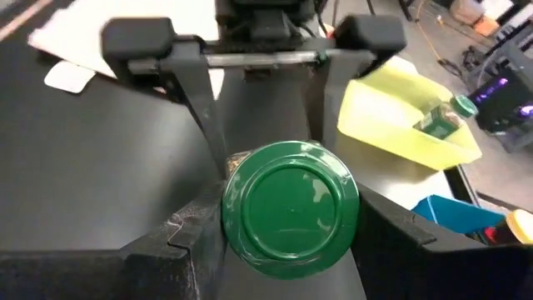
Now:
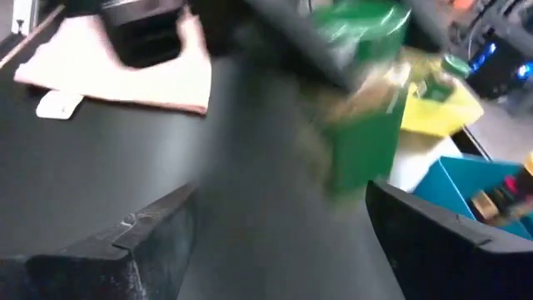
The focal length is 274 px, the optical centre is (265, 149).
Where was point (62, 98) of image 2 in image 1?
[72, 71]
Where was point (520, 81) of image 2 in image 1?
[522, 118]
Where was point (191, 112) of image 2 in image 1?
hidden
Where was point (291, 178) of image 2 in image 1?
hidden
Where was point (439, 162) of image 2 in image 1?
[428, 198]
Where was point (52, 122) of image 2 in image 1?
[61, 93]
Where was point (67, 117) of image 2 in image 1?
[77, 91]
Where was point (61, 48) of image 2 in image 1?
[78, 18]
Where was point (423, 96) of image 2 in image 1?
[426, 127]
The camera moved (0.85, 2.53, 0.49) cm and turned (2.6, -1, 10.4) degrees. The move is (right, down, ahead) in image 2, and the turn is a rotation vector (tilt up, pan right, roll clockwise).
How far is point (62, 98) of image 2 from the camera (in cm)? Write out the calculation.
In image 1: (72, 71)
Lens distortion: small
With the camera's turn undone = (72, 71) rotated by (-2.6, 1, -10.4) degrees = (71, 120)
Disparity in y = 120 - 98 = 22 px
Pixels from centre = 120 - 149 = -29 px
Depth = (focal length * move down - pixels from centre * move ahead) / disparity = (274 * 2.53 - (-29) * 0.49) / 22 = (693.22 - (-14.21)) / 22 = 707.43 / 22 = 32.2 cm
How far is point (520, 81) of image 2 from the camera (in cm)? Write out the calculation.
In image 1: (522, 118)
Lens distortion: small
With the camera's turn undone = (522, 118) rotated by (-2.6, 1, -10.4) degrees = (520, 83)
Disparity in y = 83 - 81 = 2 px, too small to triangulate
Depth ≈ 262.8 cm
